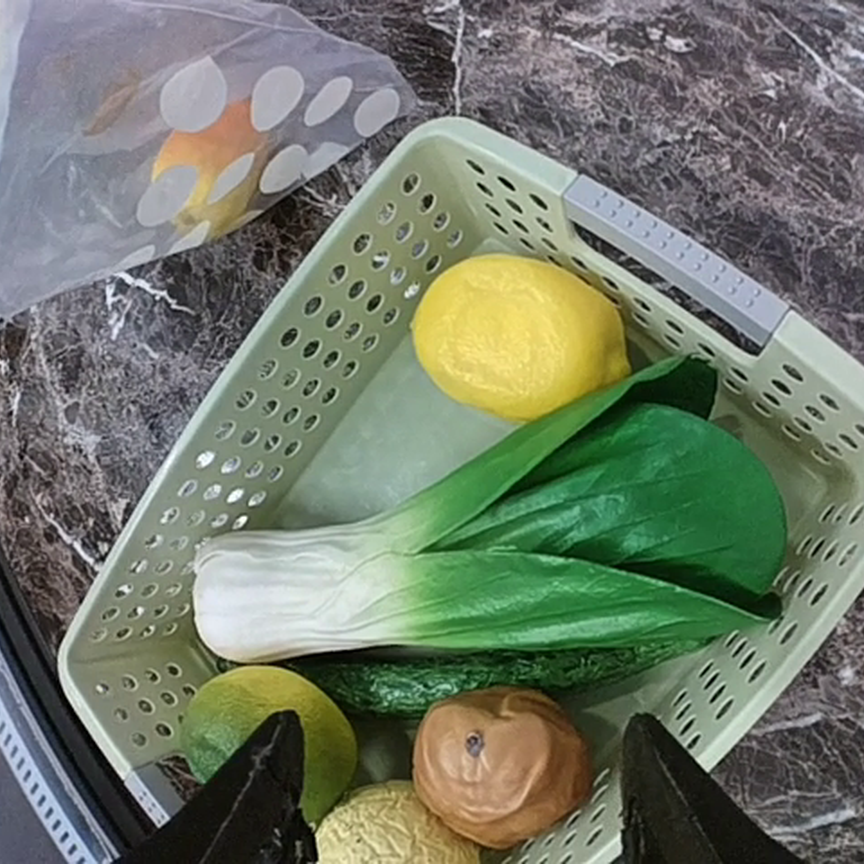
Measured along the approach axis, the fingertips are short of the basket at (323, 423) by 191 millimetres.
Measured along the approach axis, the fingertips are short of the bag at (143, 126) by 148 millimetres.
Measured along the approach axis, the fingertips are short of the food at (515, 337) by 140 millimetres.
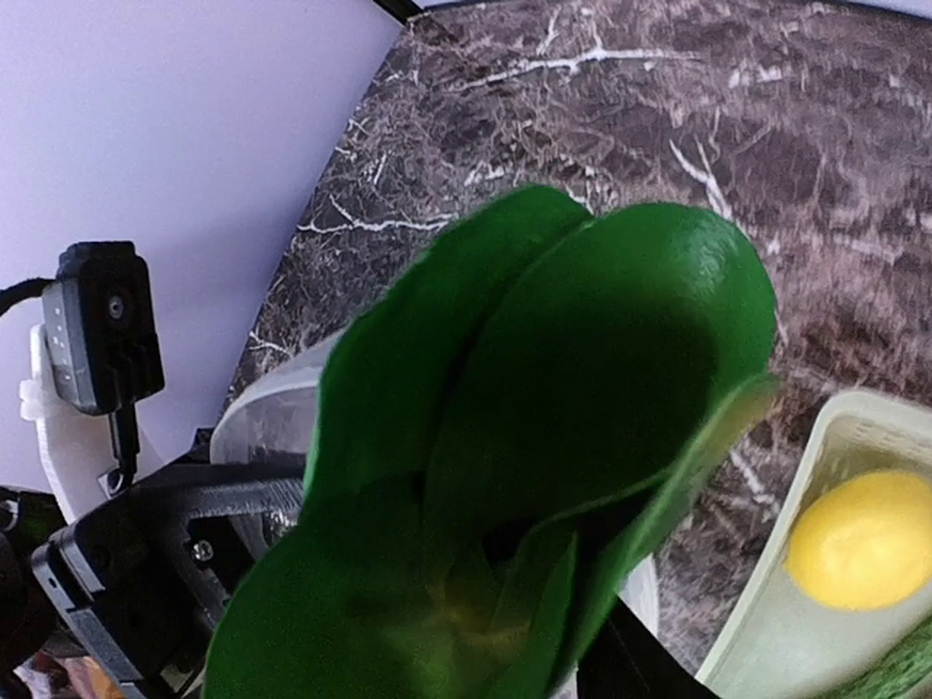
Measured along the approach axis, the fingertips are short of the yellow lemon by 41 millimetres.
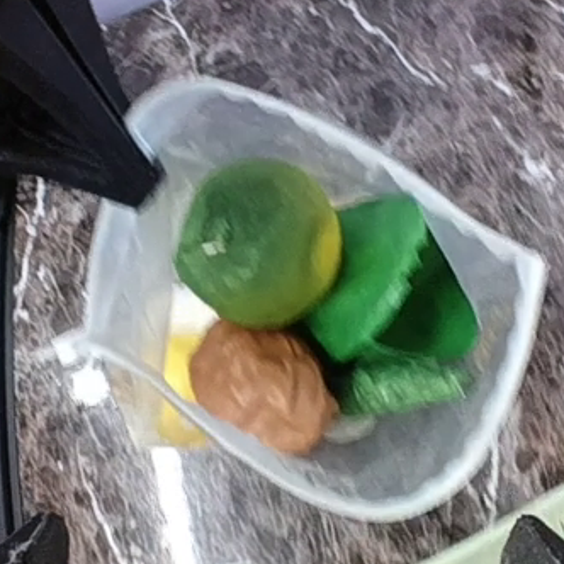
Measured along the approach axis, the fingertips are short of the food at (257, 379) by 133 millimetres.
